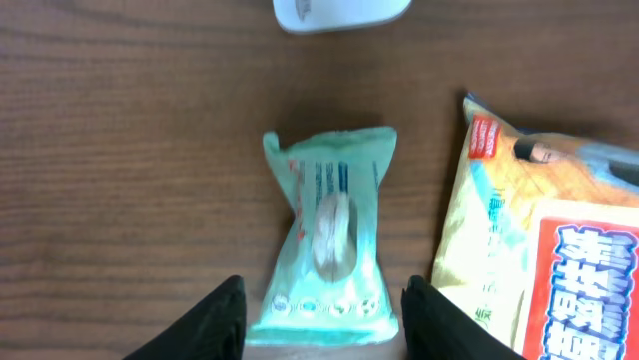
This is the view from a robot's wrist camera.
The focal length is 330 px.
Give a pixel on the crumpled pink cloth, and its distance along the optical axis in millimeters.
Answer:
Crumpled pink cloth not visible.
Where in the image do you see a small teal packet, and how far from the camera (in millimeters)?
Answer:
x=329, y=240, 159 millimeters
